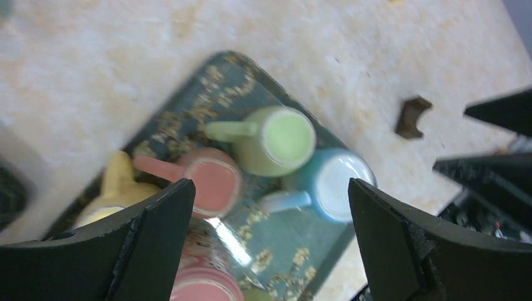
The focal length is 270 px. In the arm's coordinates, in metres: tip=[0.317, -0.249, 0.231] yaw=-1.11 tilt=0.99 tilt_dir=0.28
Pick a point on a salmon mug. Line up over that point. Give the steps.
Salmon mug: at (210, 180)
Spot straight below the gripper: (240, 182)
Error right in the image ~ -0.027 m
Error up in the image ~ 0.002 m
Image right, in the arm's axes = (cos(yaw), sin(yaw)) = (cos(-1.11), sin(-1.11)) = (0.445, -0.896)
Image up, in the arm's axes = (-sin(yaw), cos(yaw)) = (0.896, 0.445)
Move = error right * image right + error up * image up = -0.027 * (0.445, -0.896) + 0.002 * (0.896, 0.445) = (-0.010, 0.025) m
Target = tip + move = (0.317, -0.249) + (-0.010, 0.025) = (0.307, -0.224) m
Distance to move = sqrt((-0.010)**2 + 0.025**2) = 0.027 m
Lined up before moving (within 0.02 m)? 0.027 >= 0.02, so no
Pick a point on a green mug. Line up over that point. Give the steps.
Green mug: at (276, 141)
Spot straight below the gripper: (240, 182)
Error right in the image ~ 0.035 m
Error up in the image ~ 0.039 m
Image right, in the arm's axes = (cos(yaw), sin(yaw)) = (cos(-1.11), sin(-1.11)) = (0.445, -0.896)
Image up, in the arm's axes = (-sin(yaw), cos(yaw)) = (0.896, 0.445)
Move = error right * image right + error up * image up = 0.035 * (0.445, -0.896) + 0.039 * (0.896, 0.445) = (0.051, -0.014) m
Target = tip + move = (0.317, -0.249) + (0.051, -0.014) = (0.368, -0.263) m
Distance to move = sqrt(0.051**2 + (-0.014)**2) = 0.053 m
Lined up before moving (within 0.02 m)? 0.053 >= 0.02, so no
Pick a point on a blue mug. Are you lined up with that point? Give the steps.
Blue mug: at (330, 183)
Spot straight below the gripper: (240, 182)
Error right in the image ~ 0.097 m
Error up in the image ~ -0.002 m
Image right, in the arm's axes = (cos(yaw), sin(yaw)) = (cos(-1.11), sin(-1.11)) = (0.445, -0.896)
Image up, in the arm's axes = (-sin(yaw), cos(yaw)) = (0.896, 0.445)
Move = error right * image right + error up * image up = 0.097 * (0.445, -0.896) + (-0.002) * (0.896, 0.445) = (0.041, -0.088) m
Target = tip + move = (0.317, -0.249) + (0.041, -0.088) = (0.358, -0.337) m
Distance to move = sqrt(0.041**2 + (-0.088)**2) = 0.097 m
Lined up (within 0.02 m)? 0.097 >= 0.02, so no
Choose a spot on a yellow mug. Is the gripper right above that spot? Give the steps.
Yellow mug: at (115, 188)
Spot straight below the gripper: (240, 182)
Error right in the image ~ -0.108 m
Error up in the image ~ -0.006 m
Image right, in the arm's axes = (cos(yaw), sin(yaw)) = (cos(-1.11), sin(-1.11)) = (0.445, -0.896)
Image up, in the arm's axes = (-sin(yaw), cos(yaw)) = (0.896, 0.445)
Move = error right * image right + error up * image up = -0.108 * (0.445, -0.896) + (-0.006) * (0.896, 0.445) = (-0.053, 0.094) m
Target = tip + move = (0.317, -0.249) + (-0.053, 0.094) = (0.264, -0.155) m
Distance to move = sqrt((-0.053)**2 + 0.094**2) = 0.108 m
Lined up (within 0.02 m)? 0.108 >= 0.02, so no
